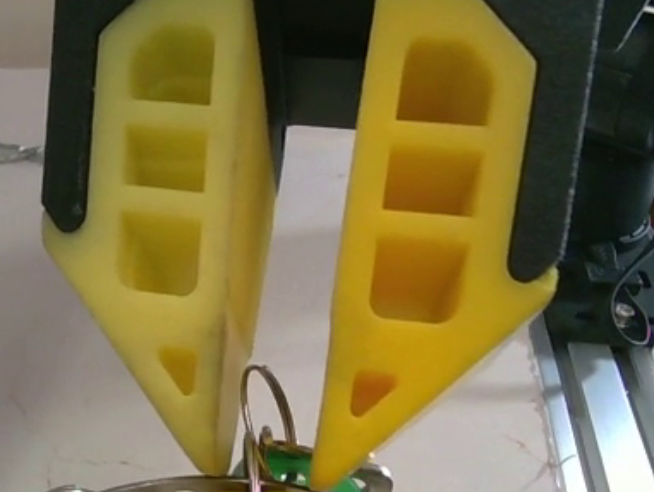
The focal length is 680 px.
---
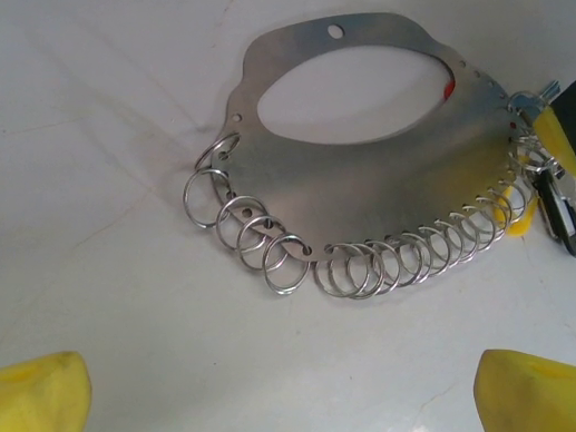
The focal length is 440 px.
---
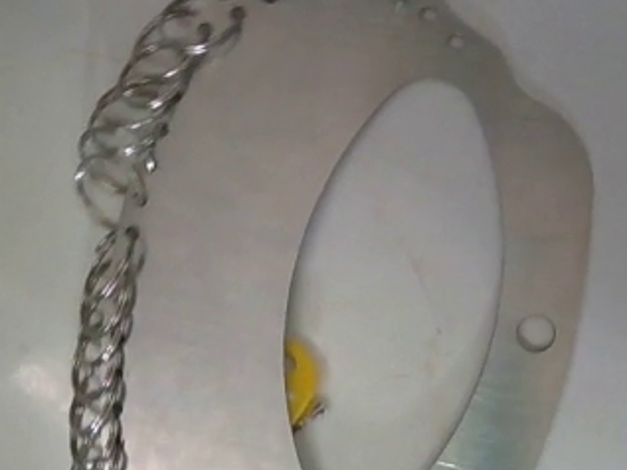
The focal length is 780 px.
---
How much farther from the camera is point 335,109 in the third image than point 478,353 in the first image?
12.3 cm.

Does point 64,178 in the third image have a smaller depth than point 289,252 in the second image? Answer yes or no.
No.

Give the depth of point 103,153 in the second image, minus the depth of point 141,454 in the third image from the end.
-13.4 cm.

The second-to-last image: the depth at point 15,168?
About 15.5 cm.

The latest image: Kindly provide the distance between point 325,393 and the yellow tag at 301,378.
About 0.8 cm.

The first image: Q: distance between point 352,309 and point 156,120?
About 3.5 cm.

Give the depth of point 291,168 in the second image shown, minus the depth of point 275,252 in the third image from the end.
-23.2 cm.

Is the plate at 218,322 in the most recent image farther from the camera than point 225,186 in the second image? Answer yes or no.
Yes.

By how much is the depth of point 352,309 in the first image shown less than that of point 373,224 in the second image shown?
11.6 cm.

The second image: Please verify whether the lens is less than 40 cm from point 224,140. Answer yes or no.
Yes.

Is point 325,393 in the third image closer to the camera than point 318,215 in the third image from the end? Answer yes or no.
Yes.

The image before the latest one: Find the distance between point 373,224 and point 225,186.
About 6.9 cm.

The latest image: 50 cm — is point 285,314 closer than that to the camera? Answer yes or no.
Yes.

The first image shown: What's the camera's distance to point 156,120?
About 8.6 cm.

